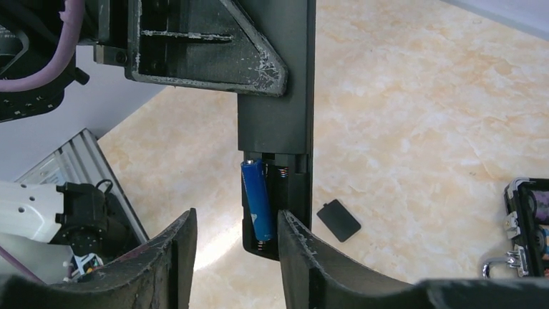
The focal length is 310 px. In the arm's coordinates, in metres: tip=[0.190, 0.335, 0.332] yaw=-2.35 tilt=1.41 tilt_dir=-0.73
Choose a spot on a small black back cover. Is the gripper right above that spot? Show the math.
Small black back cover: pixel (335, 216)
Where the gripper would land: (244, 226)
Gap right in the image ≈ 0.057 m
Gap up in the image ≈ 0.118 m
Image right, in the arm's axes = (cos(yaw), sin(yaw)) = (cos(-2.35), sin(-2.35)) = (-0.703, -0.711)
Image up, in the arm's axes = (-sin(yaw), cos(yaw)) = (0.711, -0.703)
Move = gap right * image right + gap up * image up = 0.057 * (-0.703, -0.711) + 0.118 * (0.711, -0.703) = (0.044, -0.123) m
Target = tip + move = (0.190, 0.335) + (0.044, -0.123) = (0.234, 0.212) m
Length of the move = sqrt(0.044^2 + (-0.123)^2) = 0.131 m
Lined up (within 0.02 m)? 0.131 >= 0.02, so no
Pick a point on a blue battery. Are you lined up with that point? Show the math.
Blue battery: pixel (253, 167)
Where the gripper would land: (244, 226)
Gap right in the image ≈ 0.011 m
Gap up in the image ≈ 0.017 m
Image right, in the arm's axes = (cos(yaw), sin(yaw)) = (cos(-2.35), sin(-2.35)) = (-0.703, -0.711)
Image up, in the arm's axes = (-sin(yaw), cos(yaw)) = (0.711, -0.703)
Move = gap right * image right + gap up * image up = 0.011 * (-0.703, -0.711) + 0.017 * (0.711, -0.703) = (0.004, -0.020) m
Target = tip + move = (0.190, 0.335) + (0.004, -0.020) = (0.194, 0.315) m
Length of the move = sqrt(0.004^2 + (-0.020)^2) = 0.02040 m
Lined up (within 0.02 m)? 0.02040 >= 0.02, so no
